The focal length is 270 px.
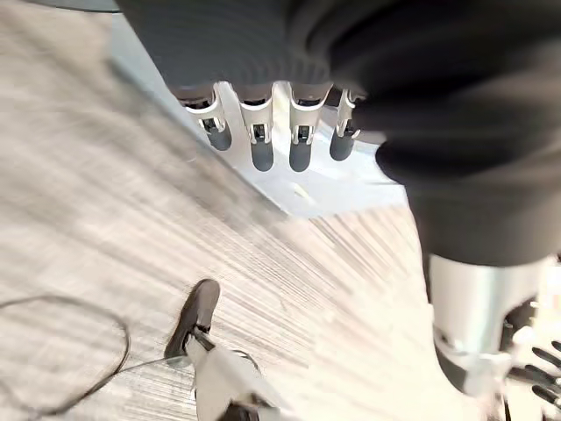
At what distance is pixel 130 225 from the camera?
1.664ft

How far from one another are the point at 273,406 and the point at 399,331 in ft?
3.267

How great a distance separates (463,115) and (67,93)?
0.583m

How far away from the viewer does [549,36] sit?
9.1cm

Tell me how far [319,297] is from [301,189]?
0.365 meters

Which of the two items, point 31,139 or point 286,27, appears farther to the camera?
point 31,139

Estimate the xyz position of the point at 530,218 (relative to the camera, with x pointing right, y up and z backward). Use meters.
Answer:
(0.140, 0.005, -0.158)

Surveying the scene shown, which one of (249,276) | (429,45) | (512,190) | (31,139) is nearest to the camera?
(429,45)

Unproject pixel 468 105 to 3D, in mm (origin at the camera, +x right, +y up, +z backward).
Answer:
(77, 51, -116)

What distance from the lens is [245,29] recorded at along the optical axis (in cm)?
12.4

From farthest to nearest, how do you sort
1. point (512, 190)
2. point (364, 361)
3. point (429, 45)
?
1. point (364, 361)
2. point (512, 190)
3. point (429, 45)

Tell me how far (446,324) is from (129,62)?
2.061 feet

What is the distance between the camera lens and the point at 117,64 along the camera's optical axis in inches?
19.88

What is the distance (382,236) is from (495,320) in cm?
93.8

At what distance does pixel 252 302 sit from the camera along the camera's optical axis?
675mm

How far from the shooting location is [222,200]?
634mm

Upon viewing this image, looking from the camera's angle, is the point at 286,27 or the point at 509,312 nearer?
the point at 286,27

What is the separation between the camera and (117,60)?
1.654ft

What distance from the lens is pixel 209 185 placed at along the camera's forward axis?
2.021 ft

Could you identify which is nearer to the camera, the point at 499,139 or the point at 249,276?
the point at 499,139

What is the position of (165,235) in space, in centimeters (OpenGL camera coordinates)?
(-24.1, -1.7, -54.7)

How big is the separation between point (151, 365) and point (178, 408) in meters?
0.111

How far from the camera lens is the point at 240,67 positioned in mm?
146
